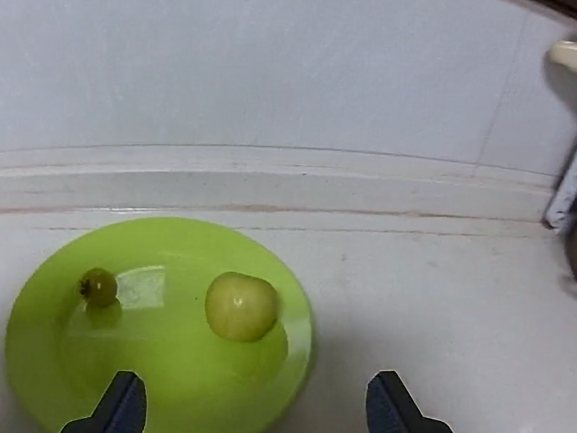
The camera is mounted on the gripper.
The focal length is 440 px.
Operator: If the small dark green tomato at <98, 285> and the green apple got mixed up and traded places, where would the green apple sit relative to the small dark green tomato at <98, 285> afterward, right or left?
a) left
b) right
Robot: a
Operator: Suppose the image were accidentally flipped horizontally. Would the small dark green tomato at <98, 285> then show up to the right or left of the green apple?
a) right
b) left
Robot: a
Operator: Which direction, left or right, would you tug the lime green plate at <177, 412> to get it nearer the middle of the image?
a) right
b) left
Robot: a
